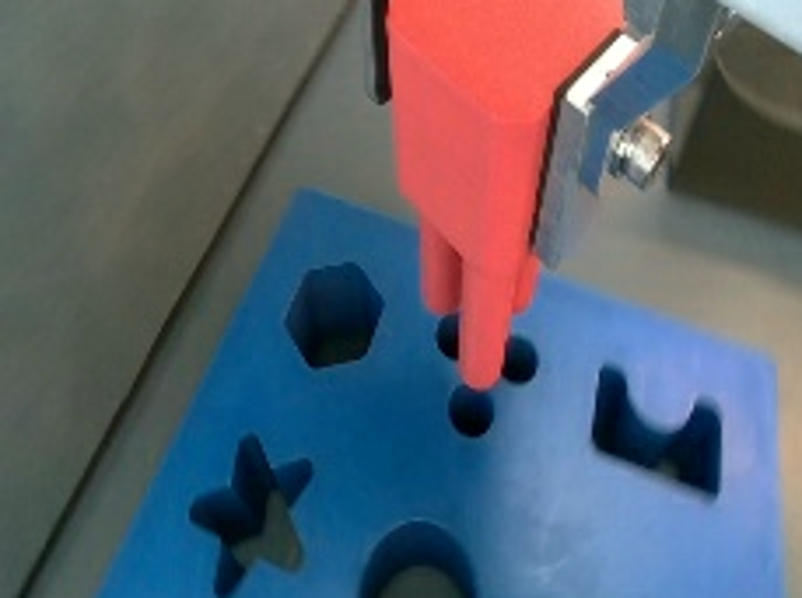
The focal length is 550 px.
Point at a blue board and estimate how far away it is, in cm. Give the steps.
Location: (611, 508)
Opposite edges: (173, 445), (775, 445)
Apparent size = 775 − 173 = 602 px
Actual size ≈ 23.7 cm
Depth = focal length × actual size / apparent size = 550 × 23.7 / 602 = 21.7 cm
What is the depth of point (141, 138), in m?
0.288
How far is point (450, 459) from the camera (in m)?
0.211
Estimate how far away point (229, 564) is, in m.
0.201
